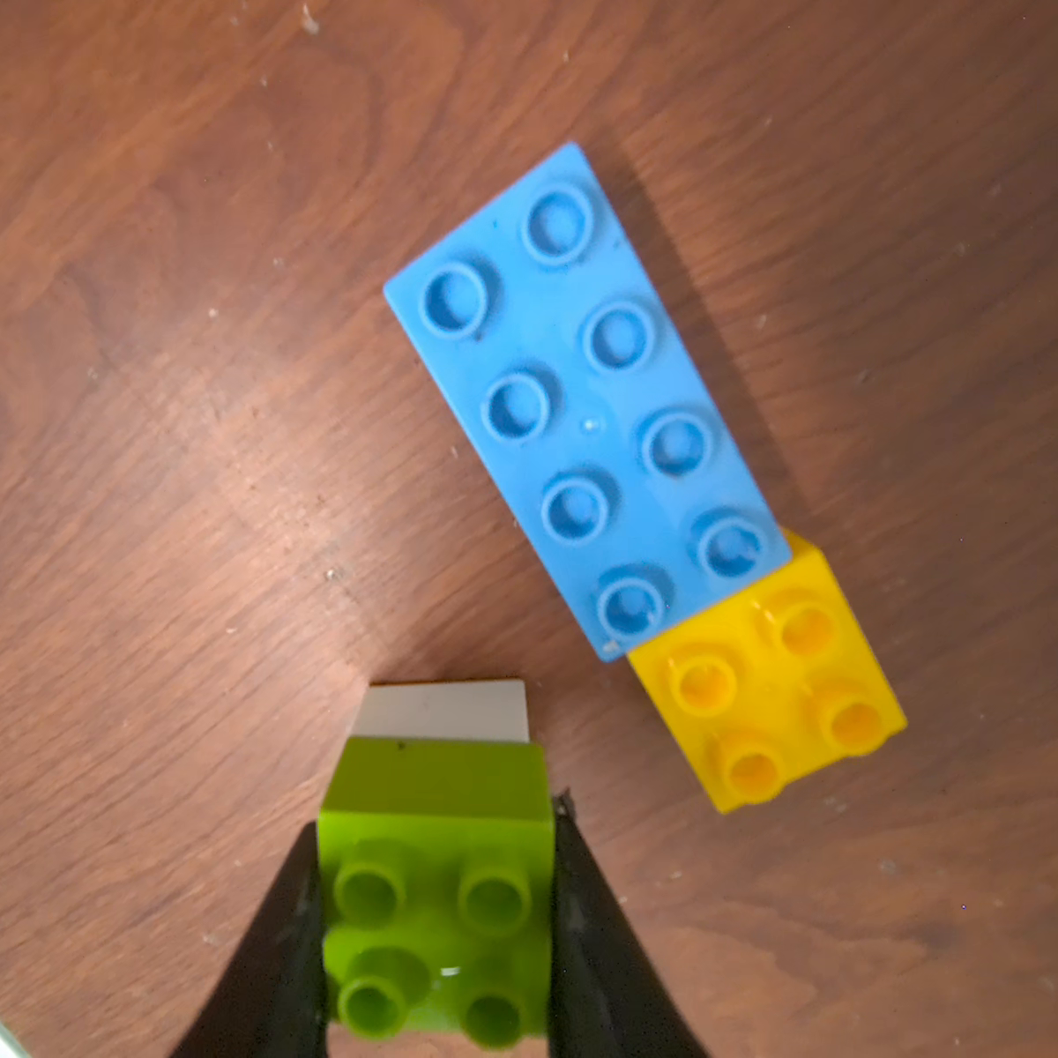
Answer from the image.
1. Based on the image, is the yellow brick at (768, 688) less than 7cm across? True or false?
true
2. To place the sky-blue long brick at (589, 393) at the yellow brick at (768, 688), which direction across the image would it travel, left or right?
right
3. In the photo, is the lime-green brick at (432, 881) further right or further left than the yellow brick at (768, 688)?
left
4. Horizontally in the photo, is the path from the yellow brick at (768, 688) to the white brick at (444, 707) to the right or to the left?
left
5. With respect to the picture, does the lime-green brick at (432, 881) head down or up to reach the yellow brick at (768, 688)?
up
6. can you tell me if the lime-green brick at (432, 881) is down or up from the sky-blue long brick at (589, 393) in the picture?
down
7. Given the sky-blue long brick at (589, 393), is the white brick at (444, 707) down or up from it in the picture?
down
